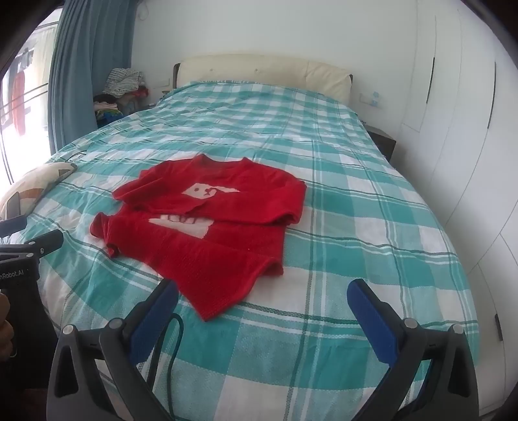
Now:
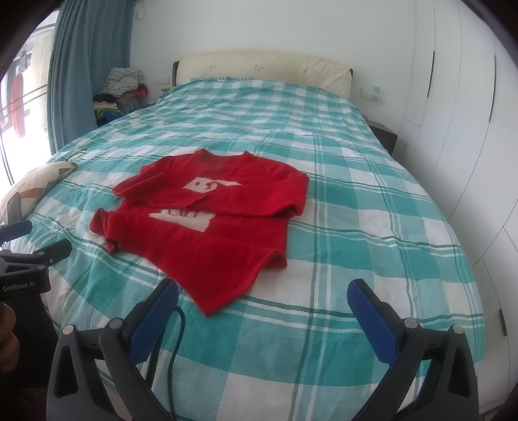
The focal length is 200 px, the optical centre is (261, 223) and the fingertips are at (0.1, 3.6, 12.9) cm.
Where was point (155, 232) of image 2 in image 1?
[155, 237]
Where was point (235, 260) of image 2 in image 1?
[233, 267]
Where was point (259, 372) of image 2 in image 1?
[256, 375]
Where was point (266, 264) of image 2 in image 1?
[263, 271]
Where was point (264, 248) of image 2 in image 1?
[262, 255]
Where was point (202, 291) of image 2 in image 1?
[201, 297]
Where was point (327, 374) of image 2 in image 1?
[321, 378]
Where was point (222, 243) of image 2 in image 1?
[221, 249]
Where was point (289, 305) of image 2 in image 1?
[285, 312]
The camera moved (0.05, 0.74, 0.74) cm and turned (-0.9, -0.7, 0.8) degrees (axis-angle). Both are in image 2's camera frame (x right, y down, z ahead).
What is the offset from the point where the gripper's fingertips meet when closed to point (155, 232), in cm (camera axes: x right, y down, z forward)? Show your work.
In image 1: (155, 237)
Lens distortion: too large to triangulate
Depth: about 28.4 cm
Right of the camera: about -16.7 cm
Down from the camera: about 1.4 cm
Offset = (right, down, depth) - fingertips = (-16.7, 1.4, 28.4) - (0.1, 3.6, 12.9) = (-16.8, -2.2, 15.5) cm
Would the fingertips close on that exact spot? no
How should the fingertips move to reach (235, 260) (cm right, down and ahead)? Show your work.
In image 1: (233, 267)
Lens distortion: small
Corrected for the turn = (233, 267) rotated by (0.9, 0.7, -0.8) degrees = (236, 264)
Shift in y = 264 - 260 = 4 px, too small to triangulate
Depth: about 27.0 cm
Right of the camera = (x - centre x) * depth / focal length = (235 - 261) * 27.0 / 200 = -3.5 cm
Down from the camera = (y - centre y) * depth / focal length = (260 - 223) * 27.0 / 200 = 5.0 cm
Offset = (right, down, depth) - fingertips = (-3.5, 5.0, 27.0) - (0.1, 3.6, 12.9) = (-3.6, 1.4, 14.1) cm
Would the fingertips close on that exact spot? no
